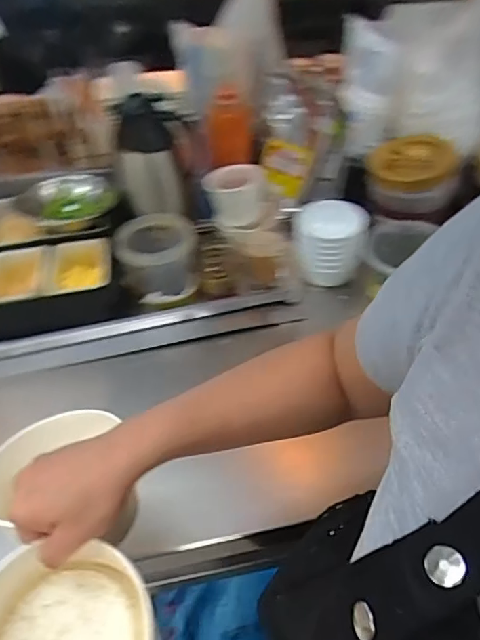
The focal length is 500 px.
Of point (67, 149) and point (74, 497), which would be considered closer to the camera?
point (74, 497)

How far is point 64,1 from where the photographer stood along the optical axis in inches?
93.42

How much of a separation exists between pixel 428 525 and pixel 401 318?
117 millimetres

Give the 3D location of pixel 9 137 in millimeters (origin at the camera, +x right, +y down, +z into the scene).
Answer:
(-386, -305, 843)

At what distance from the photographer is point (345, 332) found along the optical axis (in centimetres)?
42.5

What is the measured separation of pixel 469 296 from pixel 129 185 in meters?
0.741

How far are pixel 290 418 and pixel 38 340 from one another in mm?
511

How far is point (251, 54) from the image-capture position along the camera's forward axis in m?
0.863

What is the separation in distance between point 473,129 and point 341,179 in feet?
0.783

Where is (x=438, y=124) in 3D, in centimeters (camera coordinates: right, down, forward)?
(34.2, -33.8, 87.0)

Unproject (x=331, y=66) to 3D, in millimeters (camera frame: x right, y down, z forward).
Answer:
(166, -463, 918)

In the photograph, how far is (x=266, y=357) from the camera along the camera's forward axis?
0.411 m

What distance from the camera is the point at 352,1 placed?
7.183ft

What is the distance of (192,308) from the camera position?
81.7cm

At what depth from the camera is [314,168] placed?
3.016 feet

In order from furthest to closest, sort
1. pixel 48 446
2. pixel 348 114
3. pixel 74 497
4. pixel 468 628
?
1. pixel 348 114
2. pixel 48 446
3. pixel 74 497
4. pixel 468 628

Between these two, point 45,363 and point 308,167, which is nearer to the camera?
point 45,363

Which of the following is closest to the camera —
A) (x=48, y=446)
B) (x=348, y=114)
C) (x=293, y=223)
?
(x=48, y=446)

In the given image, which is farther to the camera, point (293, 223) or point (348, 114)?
point (293, 223)

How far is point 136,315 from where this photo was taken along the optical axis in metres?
0.801

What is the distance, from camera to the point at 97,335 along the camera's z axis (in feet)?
2.584

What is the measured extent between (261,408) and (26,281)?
1.924 ft

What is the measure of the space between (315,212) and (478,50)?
1.265 feet
